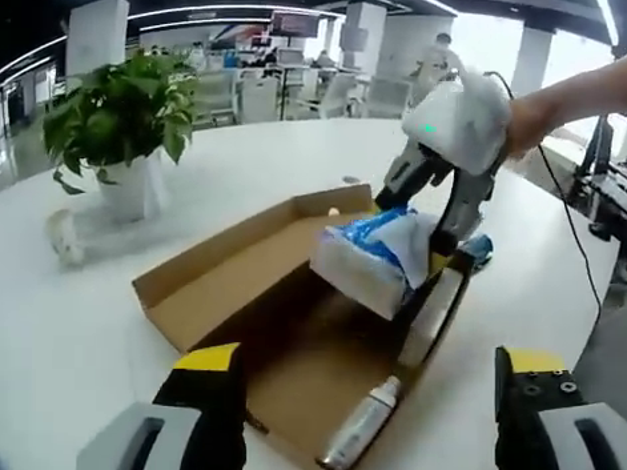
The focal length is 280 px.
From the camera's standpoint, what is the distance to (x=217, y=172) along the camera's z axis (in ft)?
2.16

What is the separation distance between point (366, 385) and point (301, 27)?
3645 mm

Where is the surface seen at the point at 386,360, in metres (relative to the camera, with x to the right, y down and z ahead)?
(0.076, 0.138, 0.282)

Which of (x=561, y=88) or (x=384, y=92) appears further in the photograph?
(x=384, y=92)

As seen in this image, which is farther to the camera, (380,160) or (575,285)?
(380,160)

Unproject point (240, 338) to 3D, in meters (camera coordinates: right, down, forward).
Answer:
(-0.070, 0.094, 0.242)

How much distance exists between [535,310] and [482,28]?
6.08m

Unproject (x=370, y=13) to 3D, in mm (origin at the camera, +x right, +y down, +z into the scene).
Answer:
(1078, -5191, 5046)

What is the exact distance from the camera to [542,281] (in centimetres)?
38.2

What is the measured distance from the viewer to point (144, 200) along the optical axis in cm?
46.8

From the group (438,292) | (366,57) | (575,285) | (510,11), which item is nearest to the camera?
(438,292)

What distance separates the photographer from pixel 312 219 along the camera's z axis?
0.45 metres

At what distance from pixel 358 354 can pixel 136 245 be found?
0.40 m

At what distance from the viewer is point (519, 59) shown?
11.030ft

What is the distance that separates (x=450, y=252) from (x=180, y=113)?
1.722 feet

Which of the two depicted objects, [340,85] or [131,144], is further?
[340,85]

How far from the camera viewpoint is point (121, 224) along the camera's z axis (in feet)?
1.53

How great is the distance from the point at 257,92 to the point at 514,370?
3.32 m

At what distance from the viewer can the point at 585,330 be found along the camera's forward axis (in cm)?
28.0

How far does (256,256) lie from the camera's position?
1.185ft

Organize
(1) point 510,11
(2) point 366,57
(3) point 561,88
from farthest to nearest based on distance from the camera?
(2) point 366,57, (1) point 510,11, (3) point 561,88

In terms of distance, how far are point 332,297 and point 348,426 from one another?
0.580 ft

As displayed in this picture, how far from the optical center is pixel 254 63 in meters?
4.57
